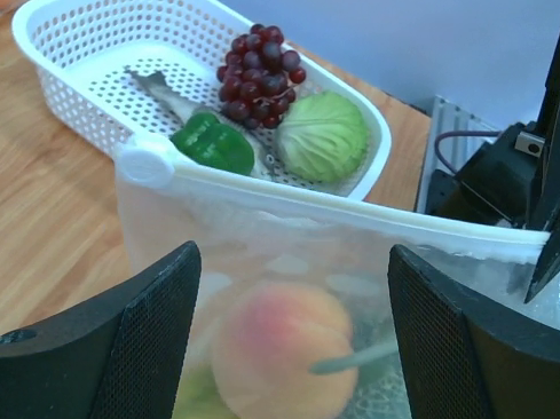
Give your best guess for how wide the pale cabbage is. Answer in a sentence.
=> A gripper closing on the pale cabbage needs an opening of about 91 mm.
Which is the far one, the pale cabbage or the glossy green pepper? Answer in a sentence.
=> Comparing the pale cabbage with the glossy green pepper, the object at greater depth is the pale cabbage.
